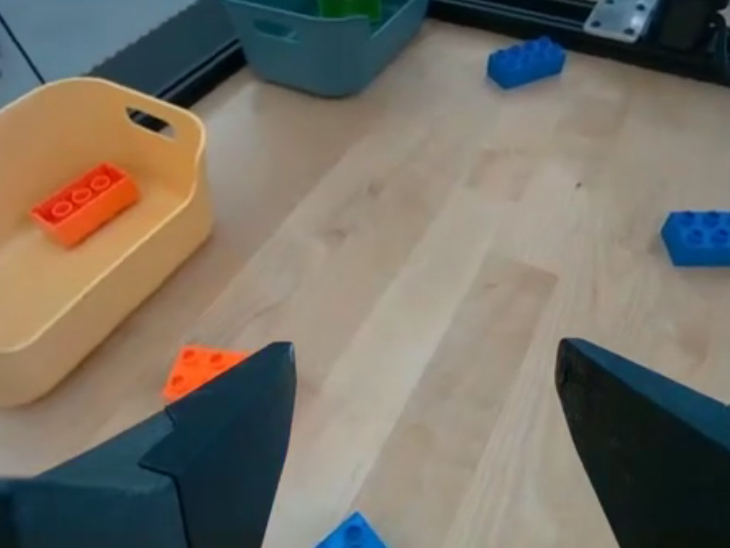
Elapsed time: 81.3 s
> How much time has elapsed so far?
81.3 s
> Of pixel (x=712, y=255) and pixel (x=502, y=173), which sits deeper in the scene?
Pixel (x=502, y=173).
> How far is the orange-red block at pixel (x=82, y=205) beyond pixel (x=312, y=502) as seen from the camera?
0.113 m.
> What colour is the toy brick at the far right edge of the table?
Blue
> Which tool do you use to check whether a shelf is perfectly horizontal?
A spirit level
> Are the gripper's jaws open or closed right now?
The gripper is open, with a wide gap between its two jaws.
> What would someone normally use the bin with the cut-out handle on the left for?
Holding and carrying small items
